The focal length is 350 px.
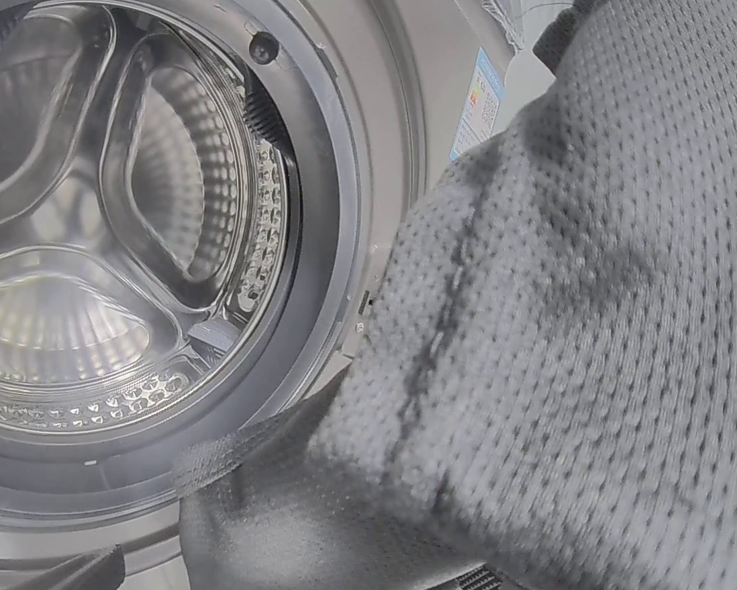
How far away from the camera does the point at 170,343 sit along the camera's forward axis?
457mm

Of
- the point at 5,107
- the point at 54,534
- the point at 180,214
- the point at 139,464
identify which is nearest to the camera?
the point at 54,534

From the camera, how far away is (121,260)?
1.220ft

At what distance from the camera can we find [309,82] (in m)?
0.184

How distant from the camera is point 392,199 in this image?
0.899 ft

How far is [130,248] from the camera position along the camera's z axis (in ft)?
1.235

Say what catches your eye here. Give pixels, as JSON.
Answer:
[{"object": "garment", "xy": [631, 305]}]

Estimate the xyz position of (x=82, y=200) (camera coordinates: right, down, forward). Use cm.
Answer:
(-30.9, -12.6, 31.2)

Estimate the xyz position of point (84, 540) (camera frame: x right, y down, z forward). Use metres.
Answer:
(-0.179, 0.154, 0.138)

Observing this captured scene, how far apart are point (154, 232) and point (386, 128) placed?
0.319 m

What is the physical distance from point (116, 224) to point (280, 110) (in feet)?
0.916

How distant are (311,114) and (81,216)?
0.310 meters

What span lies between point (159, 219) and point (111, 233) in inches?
2.54

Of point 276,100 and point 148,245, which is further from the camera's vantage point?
point 148,245

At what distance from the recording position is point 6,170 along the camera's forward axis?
240 millimetres

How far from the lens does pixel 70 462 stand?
0.545ft

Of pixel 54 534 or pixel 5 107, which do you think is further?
pixel 5 107

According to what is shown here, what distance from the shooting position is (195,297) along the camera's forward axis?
1.566 ft
